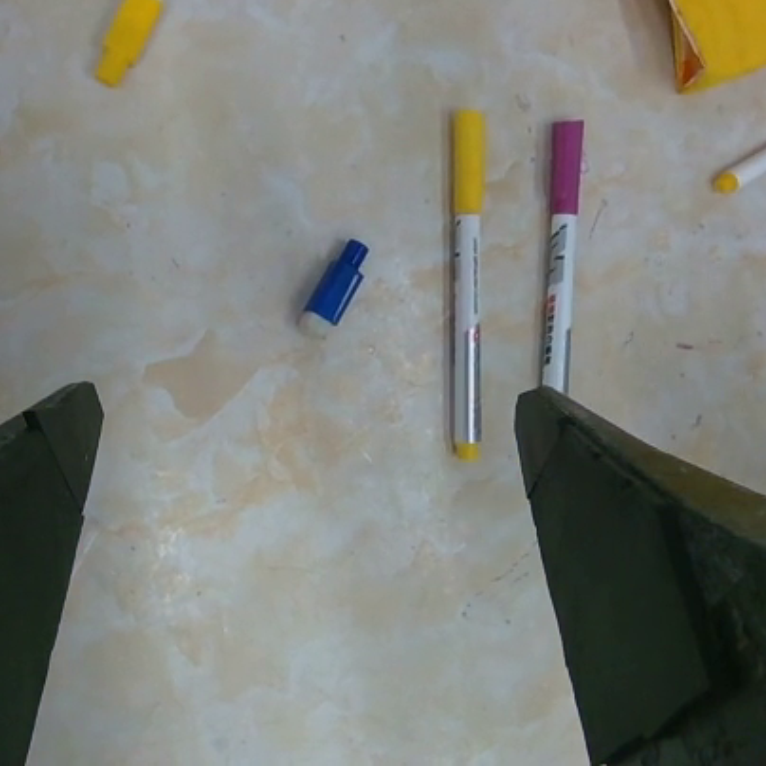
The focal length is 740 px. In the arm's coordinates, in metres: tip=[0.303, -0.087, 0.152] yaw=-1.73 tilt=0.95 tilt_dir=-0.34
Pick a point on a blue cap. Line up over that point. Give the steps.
Blue cap: pixel (336, 291)
Spot straight below the gripper: (228, 381)
Gap right in the picture ≈ 0.039 m
Gap up in the picture ≈ 0.034 m
Picture right, in the arm's axes = (cos(yaw), sin(yaw)) = (cos(-1.73), sin(-1.73)) = (-0.159, -0.987)
Picture up, in the arm's axes = (-sin(yaw), cos(yaw)) = (0.987, -0.159)
Move = gap right × picture right + gap up × picture up = 0.039 × (-0.159, -0.987) + 0.034 × (0.987, -0.159) = (0.027, -0.044) m
Goal = tip + move = (0.303, -0.087) + (0.027, -0.044) = (0.330, -0.131) m
Length of the move = √(0.027² + (-0.044)²) = 0.052 m
Lined up before moving (within 0.02 m)? 0.052 ≥ 0.02, so no
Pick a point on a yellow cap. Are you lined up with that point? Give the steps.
Yellow cap: pixel (471, 122)
Spot straight below the gripper: (228, 381)
Gap right in the picture ≈ 0.096 m
Gap up in the picture ≈ 0.103 m
Picture right, in the arm's axes = (cos(yaw), sin(yaw)) = (cos(-1.73), sin(-1.73)) = (-0.159, -0.987)
Picture up, in the arm's axes = (-sin(yaw), cos(yaw)) = (0.987, -0.159)
Move = gap right × picture right + gap up × picture up = 0.096 × (-0.159, -0.987) + 0.103 × (0.987, -0.159) = (0.086, -0.111) m
Goal = tip + move = (0.303, -0.087) + (0.086, -0.111) = (0.389, -0.198) m
Length of the move = √(0.086² + (-0.111)²) = 0.140 m
Lined up (within 0.02 m)? 0.140 ≥ 0.02, so no
